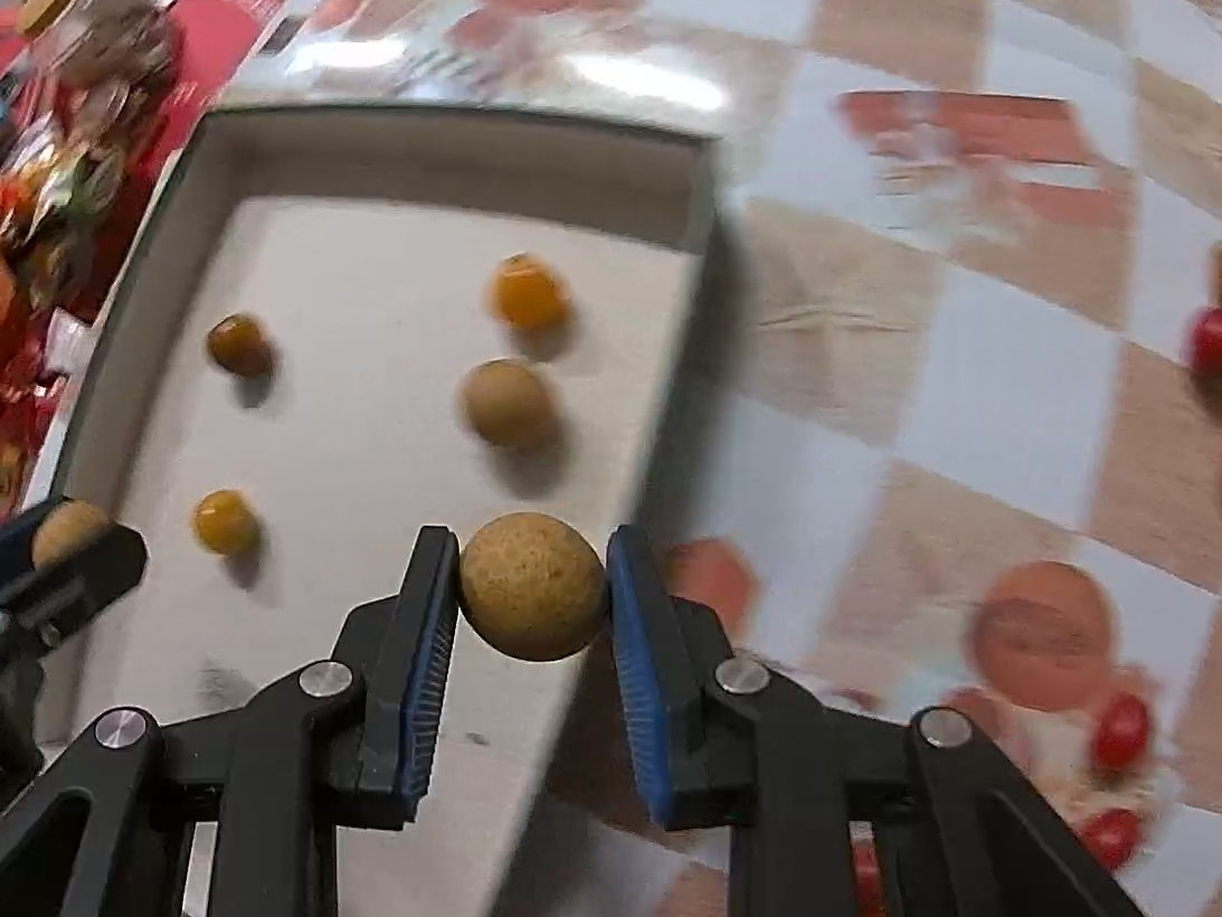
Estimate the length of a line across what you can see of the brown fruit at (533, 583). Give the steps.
Real size ≈ 2.5 cm
Edge pixels: (533, 512), (533, 660)
Size in the image = 660 - 512 = 148 px
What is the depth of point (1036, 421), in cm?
15.7
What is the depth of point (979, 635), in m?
0.147
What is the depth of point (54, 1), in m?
0.493
